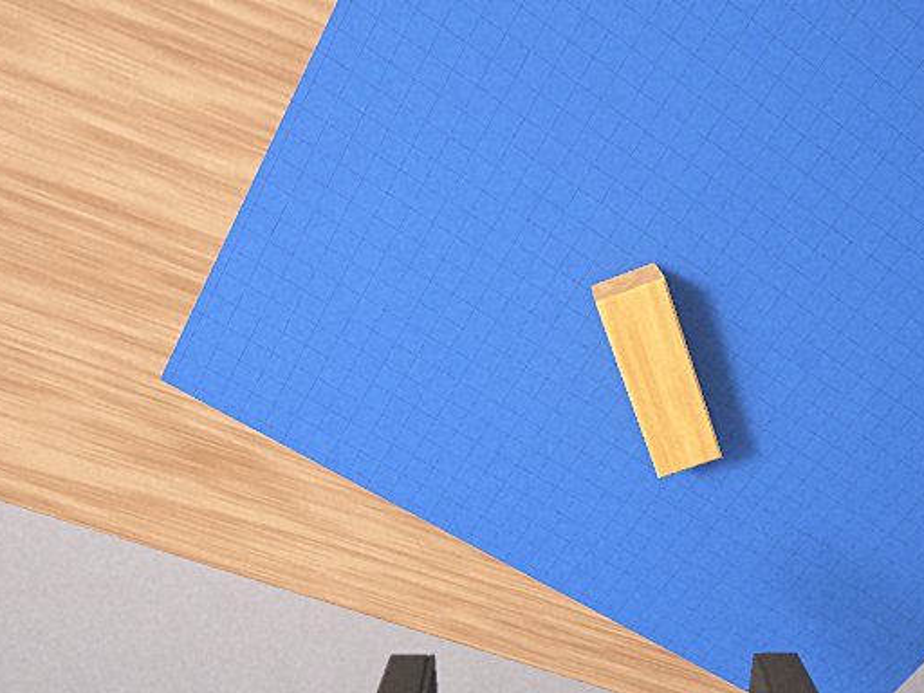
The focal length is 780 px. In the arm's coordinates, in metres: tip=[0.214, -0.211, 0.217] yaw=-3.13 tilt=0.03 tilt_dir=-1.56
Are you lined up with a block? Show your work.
Block: pixel (657, 369)
Spot straight below the gripper: (568, 386)
Gap right in the image ≈ 0.031 m
Gap up in the image ≈ 0.018 m
Image right, in the arm's axes = (cos(yaw), sin(yaw)) = (cos(-3.13), sin(-3.13)) = (-1.000, -0.012)
Image up, in the arm's axes = (-sin(yaw), cos(yaw)) = (0.012, -1.000)
Move = gap right × image right + gap up × image up = 0.031 × (-1.000, -0.012) + 0.018 × (0.012, -1.000) = (-0.031, -0.018) m
Goal = tip + move = (0.214, -0.211) + (-0.031, -0.018) = (0.183, -0.229) m
Distance to move = √((-0.031)² + (-0.018)²) = 0.036 m
Lined up (within 0.02 m)? 0.036 ≥ 0.02, so no
